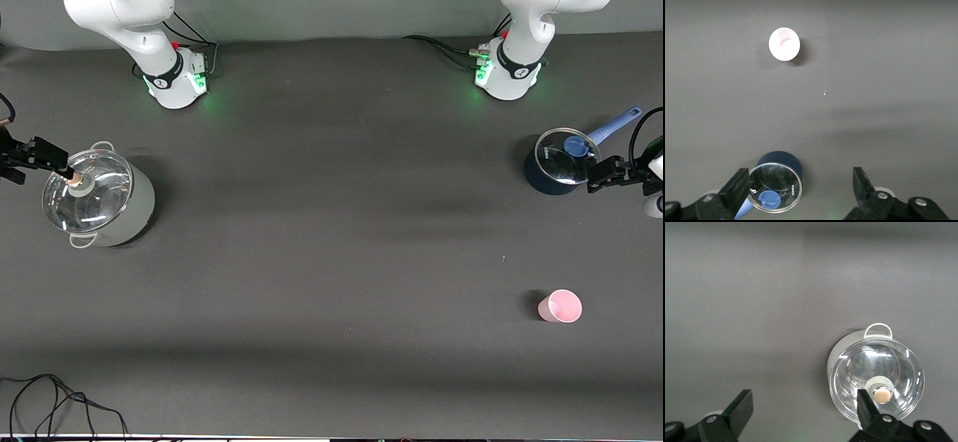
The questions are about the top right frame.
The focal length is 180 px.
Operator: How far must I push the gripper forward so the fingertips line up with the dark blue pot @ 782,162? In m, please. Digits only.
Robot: 0.361
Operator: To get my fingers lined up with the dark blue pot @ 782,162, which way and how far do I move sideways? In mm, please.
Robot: 83 left
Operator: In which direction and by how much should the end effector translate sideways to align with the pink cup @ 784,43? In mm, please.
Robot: 66 left
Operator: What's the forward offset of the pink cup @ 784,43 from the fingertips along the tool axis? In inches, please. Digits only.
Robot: 12.6
